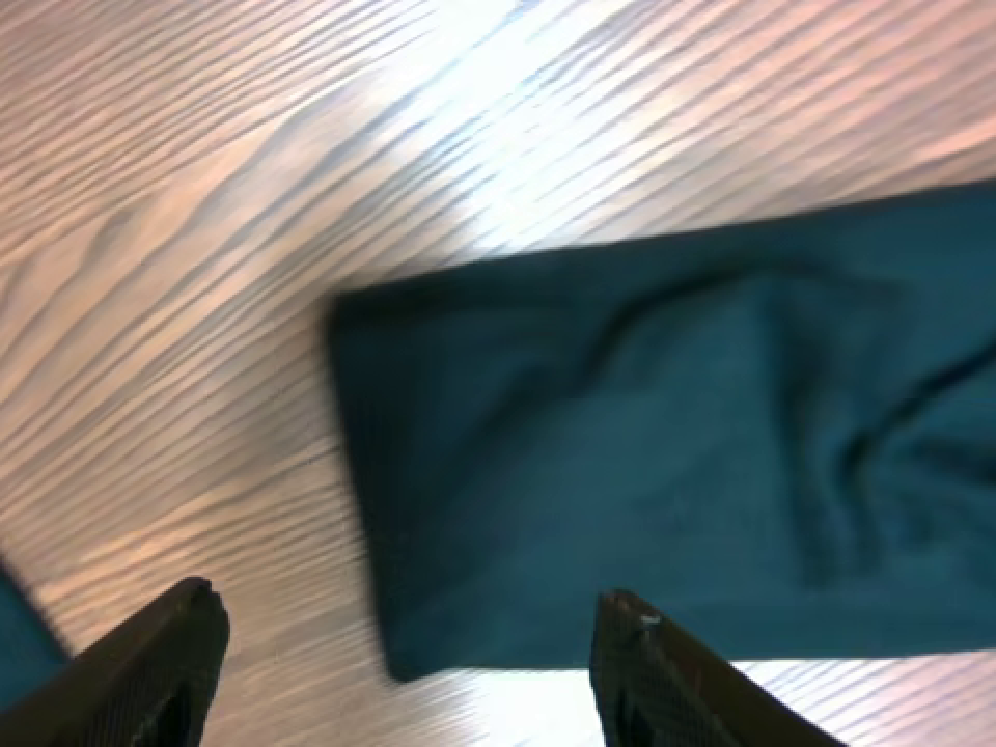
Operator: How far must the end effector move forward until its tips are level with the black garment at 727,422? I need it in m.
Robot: 0.167
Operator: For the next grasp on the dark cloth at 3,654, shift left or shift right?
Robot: left
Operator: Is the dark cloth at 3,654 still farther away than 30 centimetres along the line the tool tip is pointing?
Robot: No.
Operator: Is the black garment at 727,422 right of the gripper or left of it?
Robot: right
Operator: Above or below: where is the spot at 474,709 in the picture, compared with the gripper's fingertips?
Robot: Below.
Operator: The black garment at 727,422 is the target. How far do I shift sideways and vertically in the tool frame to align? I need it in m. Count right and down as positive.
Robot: [0.130, 0.065]
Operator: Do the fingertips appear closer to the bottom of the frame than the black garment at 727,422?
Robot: Yes.
